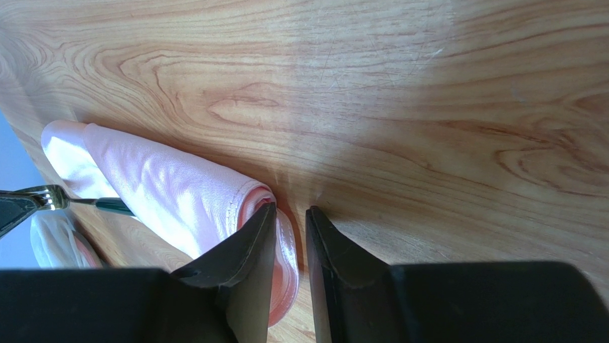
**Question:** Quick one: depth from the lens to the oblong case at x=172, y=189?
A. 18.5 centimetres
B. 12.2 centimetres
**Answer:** A

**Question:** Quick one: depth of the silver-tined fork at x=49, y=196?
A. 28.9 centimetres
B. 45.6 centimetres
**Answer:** A

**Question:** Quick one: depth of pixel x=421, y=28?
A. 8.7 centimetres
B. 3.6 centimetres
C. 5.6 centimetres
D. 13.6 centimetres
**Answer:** A

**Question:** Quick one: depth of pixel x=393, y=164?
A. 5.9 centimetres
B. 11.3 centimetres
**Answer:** B

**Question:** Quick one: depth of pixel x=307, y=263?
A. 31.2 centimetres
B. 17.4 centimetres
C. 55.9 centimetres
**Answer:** B

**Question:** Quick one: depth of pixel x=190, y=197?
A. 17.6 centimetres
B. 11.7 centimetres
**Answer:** A

